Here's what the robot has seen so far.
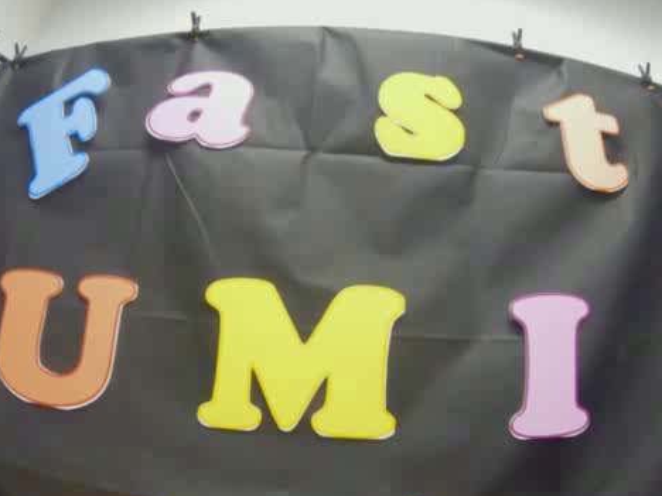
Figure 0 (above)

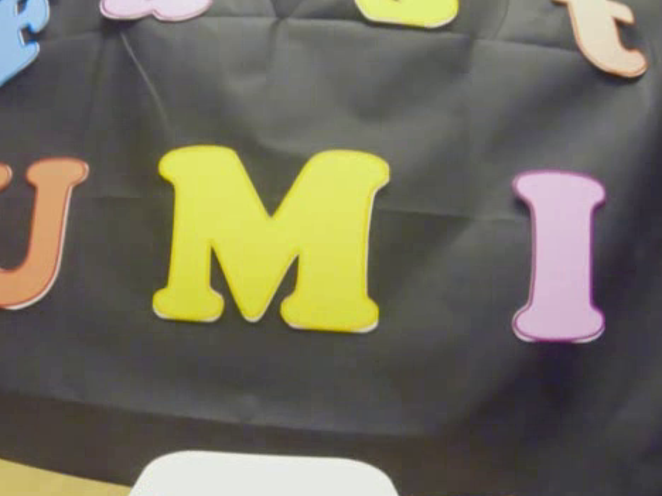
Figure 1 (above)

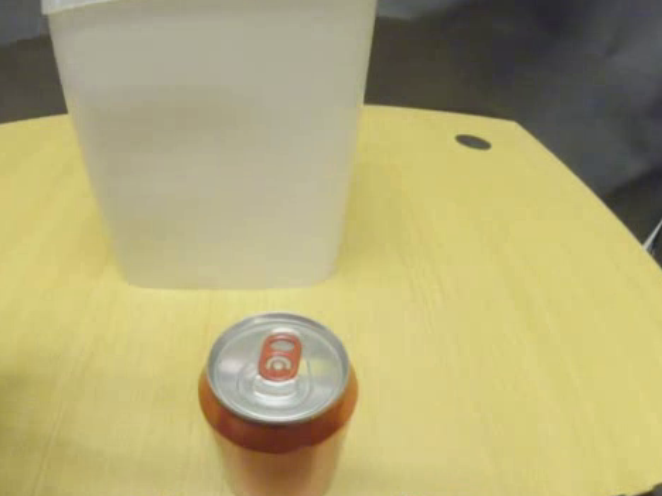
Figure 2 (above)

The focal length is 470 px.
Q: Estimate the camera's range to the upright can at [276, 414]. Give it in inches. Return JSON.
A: {"result_in": 5.8}
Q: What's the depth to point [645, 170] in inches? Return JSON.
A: {"result_in": 28.3}
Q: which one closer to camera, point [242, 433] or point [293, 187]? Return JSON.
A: {"result": "point [242, 433]"}
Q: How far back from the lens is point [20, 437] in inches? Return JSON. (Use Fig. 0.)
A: {"result_in": 25.4}
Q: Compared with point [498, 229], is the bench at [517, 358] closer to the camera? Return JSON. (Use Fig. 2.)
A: {"result": true}
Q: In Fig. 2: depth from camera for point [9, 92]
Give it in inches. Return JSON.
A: {"result_in": 25.1}
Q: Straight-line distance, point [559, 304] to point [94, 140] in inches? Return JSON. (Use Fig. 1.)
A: {"result_in": 31.7}
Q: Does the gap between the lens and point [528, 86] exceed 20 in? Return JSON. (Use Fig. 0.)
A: {"result": true}
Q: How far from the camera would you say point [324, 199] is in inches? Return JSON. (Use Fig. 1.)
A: {"result_in": 26.3}
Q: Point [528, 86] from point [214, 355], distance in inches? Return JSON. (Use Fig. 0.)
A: {"result_in": 38.2}
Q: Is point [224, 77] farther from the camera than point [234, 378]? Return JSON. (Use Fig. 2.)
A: {"result": true}
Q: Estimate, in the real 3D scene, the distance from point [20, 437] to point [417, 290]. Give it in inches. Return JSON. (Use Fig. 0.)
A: {"result_in": 32.6}
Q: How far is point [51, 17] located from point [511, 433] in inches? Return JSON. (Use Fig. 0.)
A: {"result_in": 76.9}
